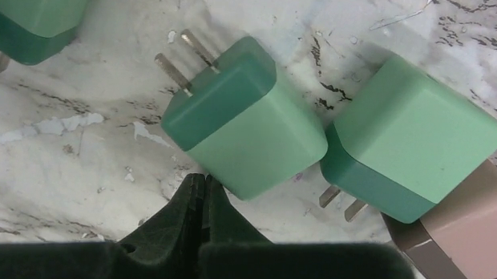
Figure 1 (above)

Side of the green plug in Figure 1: right.
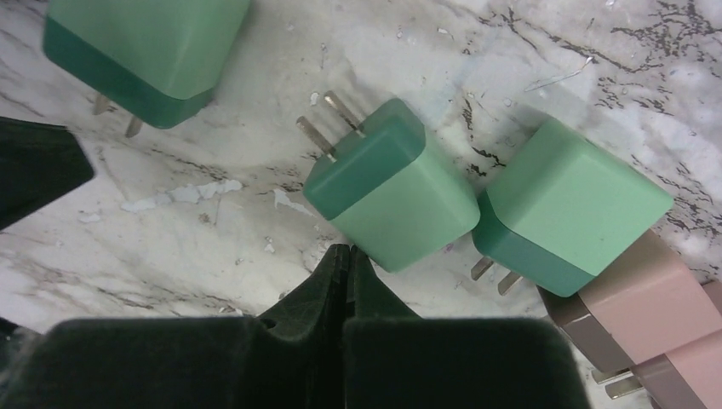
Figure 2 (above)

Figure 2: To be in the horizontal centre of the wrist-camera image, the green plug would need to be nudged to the left.
